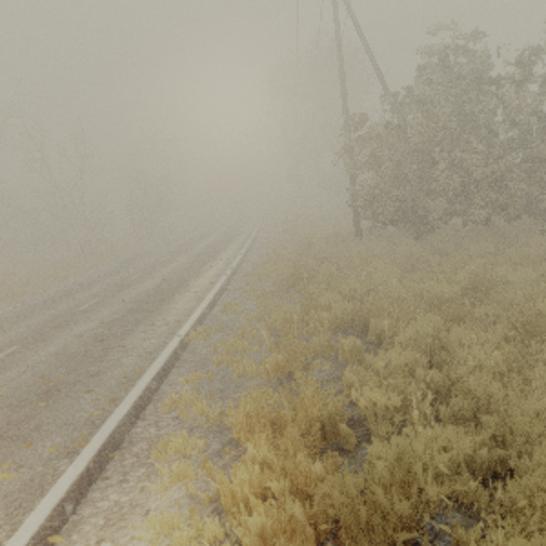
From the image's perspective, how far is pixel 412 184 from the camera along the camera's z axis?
1975cm

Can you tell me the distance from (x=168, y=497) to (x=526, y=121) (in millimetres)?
13303

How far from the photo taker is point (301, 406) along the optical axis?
6.43m

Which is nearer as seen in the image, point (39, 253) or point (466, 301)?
point (466, 301)

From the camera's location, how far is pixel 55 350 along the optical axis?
11.6 m

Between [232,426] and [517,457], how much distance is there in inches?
112

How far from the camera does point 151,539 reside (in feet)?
17.3

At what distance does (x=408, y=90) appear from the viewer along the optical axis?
19.6 m

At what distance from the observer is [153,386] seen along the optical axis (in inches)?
354

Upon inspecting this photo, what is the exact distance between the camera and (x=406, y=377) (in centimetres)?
732

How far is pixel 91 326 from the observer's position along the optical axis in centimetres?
1345

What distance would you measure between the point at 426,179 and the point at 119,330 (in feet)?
36.3

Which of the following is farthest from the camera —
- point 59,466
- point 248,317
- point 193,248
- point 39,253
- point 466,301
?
point 39,253

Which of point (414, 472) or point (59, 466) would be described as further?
point (59, 466)

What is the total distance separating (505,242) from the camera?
618 inches

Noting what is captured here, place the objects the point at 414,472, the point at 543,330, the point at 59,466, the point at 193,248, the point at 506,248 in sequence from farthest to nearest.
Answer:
1. the point at 193,248
2. the point at 506,248
3. the point at 543,330
4. the point at 59,466
5. the point at 414,472

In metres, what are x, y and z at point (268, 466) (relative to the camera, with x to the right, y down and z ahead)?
(-0.06, 1.72, 5.72)

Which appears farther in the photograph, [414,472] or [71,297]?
[71,297]

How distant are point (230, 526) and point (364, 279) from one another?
10046mm

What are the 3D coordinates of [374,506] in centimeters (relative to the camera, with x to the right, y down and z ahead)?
(75, 172, 479)
